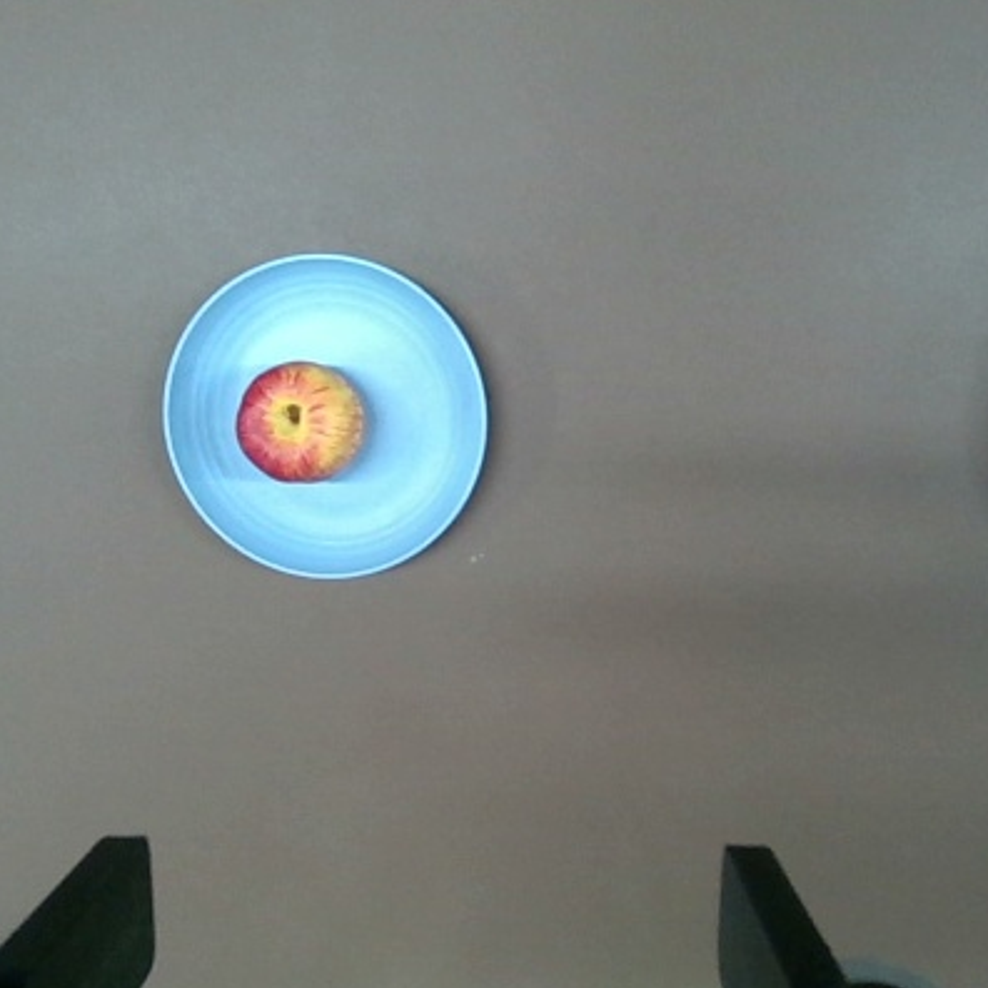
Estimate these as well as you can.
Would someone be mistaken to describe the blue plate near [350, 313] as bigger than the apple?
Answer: no
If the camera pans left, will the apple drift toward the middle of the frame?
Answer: yes
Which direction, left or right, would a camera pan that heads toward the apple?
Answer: left
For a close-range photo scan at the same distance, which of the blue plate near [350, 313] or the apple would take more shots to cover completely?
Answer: the blue plate
